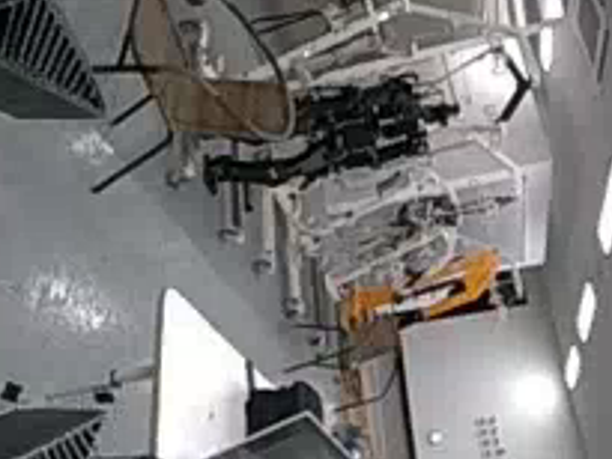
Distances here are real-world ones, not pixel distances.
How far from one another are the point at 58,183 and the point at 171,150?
39.40 inches

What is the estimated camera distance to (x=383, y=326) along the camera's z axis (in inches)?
193.96

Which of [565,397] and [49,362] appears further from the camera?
[565,397]

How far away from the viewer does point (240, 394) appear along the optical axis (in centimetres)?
143.7

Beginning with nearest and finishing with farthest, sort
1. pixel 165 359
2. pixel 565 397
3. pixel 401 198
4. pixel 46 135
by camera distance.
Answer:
pixel 165 359 → pixel 46 135 → pixel 401 198 → pixel 565 397

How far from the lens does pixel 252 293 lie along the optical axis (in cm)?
398.7

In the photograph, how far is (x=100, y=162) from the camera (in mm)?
2535

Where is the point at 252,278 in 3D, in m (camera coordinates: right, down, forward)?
(-0.330, 0.310, 4.044)

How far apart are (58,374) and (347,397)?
4121mm

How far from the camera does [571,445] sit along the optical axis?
26.059ft

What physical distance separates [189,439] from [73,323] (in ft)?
3.810

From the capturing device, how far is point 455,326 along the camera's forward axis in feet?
27.994

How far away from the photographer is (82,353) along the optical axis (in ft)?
7.021

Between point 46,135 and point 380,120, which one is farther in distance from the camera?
point 380,120

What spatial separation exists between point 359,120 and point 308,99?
27.8 cm

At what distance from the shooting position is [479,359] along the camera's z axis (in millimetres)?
8354

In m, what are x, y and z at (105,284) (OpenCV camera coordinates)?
(-0.730, 0.204, 2.389)

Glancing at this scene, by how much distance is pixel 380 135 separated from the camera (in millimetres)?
3313

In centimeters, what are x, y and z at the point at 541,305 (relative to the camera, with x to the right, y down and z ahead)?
(308.3, 99.7, 833.0)

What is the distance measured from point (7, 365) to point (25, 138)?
74.8cm

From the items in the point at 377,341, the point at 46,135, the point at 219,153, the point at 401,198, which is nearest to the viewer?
the point at 46,135

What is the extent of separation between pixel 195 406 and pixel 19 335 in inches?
36.26

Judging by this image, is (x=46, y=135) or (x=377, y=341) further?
(x=377, y=341)
